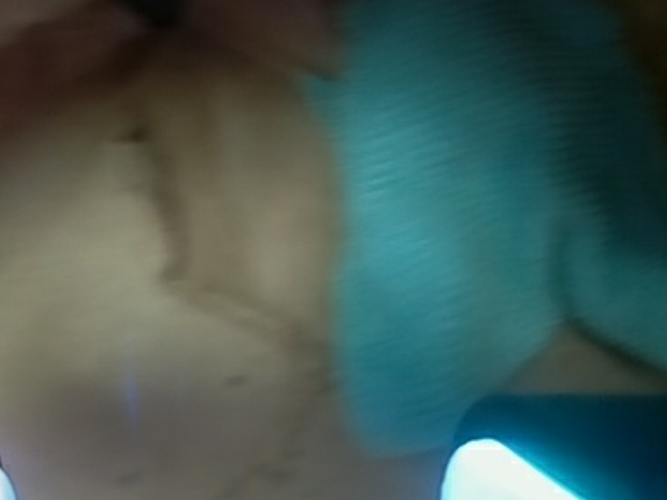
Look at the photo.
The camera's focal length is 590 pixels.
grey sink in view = No
can see the blue cloth = Yes
camera depth of pixel column 108, row 234 = 121 millimeters
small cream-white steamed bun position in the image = Not in the image
